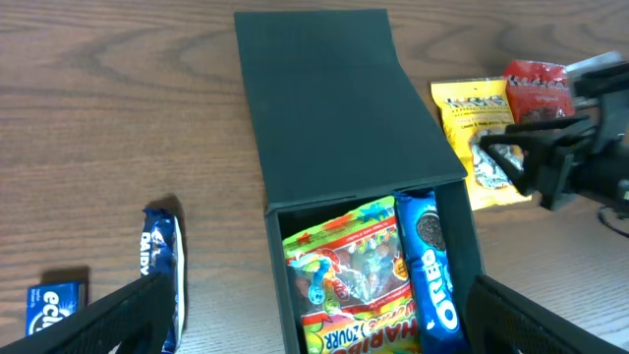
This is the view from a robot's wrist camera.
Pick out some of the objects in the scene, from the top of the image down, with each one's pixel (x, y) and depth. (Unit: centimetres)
- black box: [339, 125], 33.7 cm
- blue cookie package: [423, 241], 34.0 cm
- blue cookie package: [161, 244], 30.1 cm
- colorful candy bag: [353, 285], 33.4 cm
- small blue box: [46, 304], 27.5 cm

